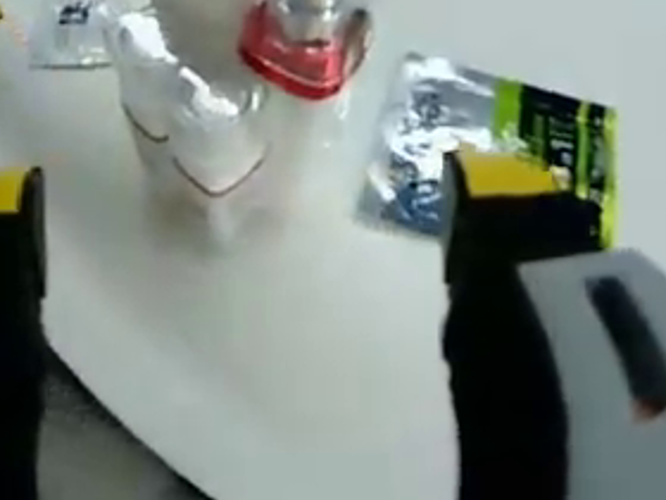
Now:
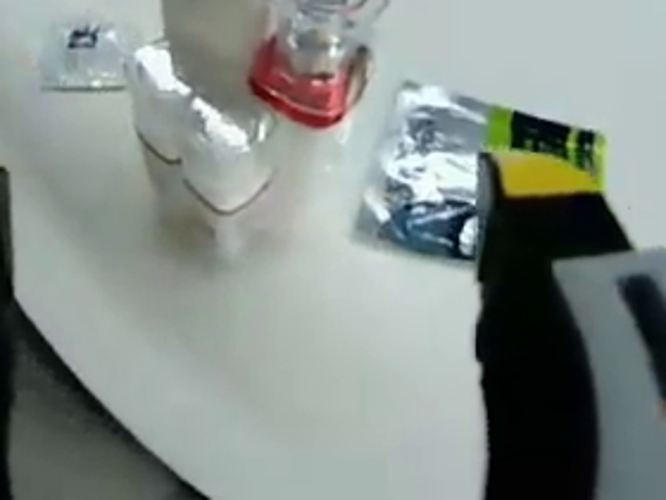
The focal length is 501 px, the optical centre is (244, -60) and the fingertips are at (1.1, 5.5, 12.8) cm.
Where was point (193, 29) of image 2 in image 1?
out of view
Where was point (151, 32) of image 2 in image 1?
out of view
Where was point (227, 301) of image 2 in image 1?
[221, 287]
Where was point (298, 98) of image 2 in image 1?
[293, 68]
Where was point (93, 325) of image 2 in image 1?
[83, 314]
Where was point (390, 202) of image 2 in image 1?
[395, 180]
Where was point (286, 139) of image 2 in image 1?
[280, 112]
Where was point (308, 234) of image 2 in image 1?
[305, 214]
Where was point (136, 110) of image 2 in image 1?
[122, 83]
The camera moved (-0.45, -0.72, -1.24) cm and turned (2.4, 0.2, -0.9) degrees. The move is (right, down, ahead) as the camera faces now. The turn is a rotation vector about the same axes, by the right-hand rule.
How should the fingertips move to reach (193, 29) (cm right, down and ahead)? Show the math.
In image 1: out of view, so can't triangulate
Depth by eye ~ 18.8 cm
Right of the camera = (x - centre x) * depth / focal length = (193 - 244) * 18.8 / 501 = -1.9 cm
Down from the camera = (y - centre y) * depth / focal length = (29 - (-60)) * 18.8 / 501 = 3.3 cm
Offset = (right, down, depth) - fingertips = (-1.9, 3.3, 18.8) - (1.1, 5.5, 12.8) = (-3.0, -2.2, 6.0) cm
Is that point where the fingertips would close? no
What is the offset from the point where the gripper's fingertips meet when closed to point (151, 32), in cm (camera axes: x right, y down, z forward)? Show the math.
In image 1: out of view, so can't triangulate
Depth by eye ~ 34.9 cm
Right of the camera ~ -6.6 cm
Down from the camera ~ 6.5 cm
Offset = (right, down, depth) - fingertips = (-6.6, 6.5, 34.9) - (1.1, 5.5, 12.8) = (-7.7, 1.0, 22.1) cm
Is that point where the fingertips would close? no
